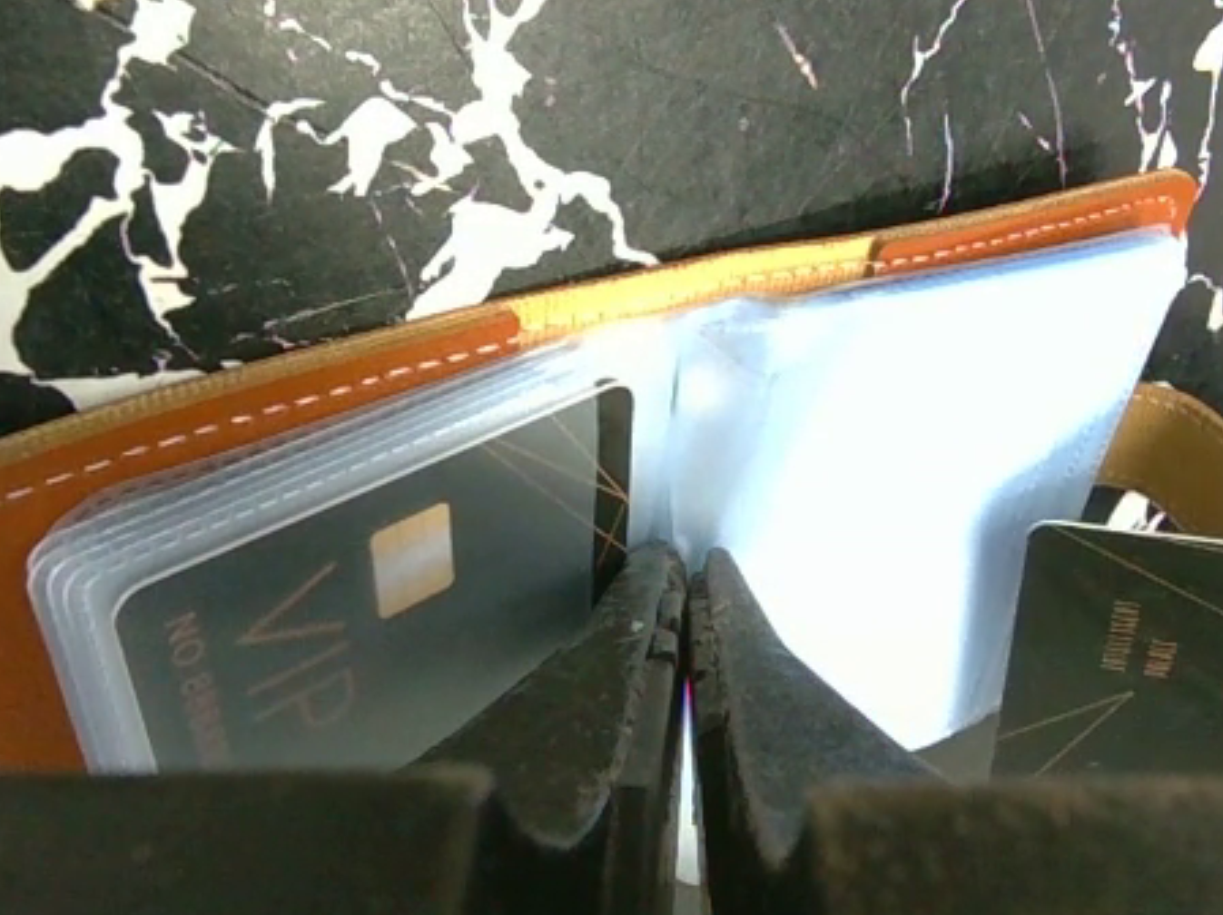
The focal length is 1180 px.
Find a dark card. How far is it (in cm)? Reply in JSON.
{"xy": [322, 646], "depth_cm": 11.0}
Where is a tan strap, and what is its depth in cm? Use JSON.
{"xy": [1180, 456], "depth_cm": 18.7}
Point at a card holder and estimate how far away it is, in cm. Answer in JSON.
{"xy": [88, 494], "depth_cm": 9.6}
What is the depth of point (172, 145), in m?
0.090
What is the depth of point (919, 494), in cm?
15.0
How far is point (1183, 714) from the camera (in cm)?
17.3
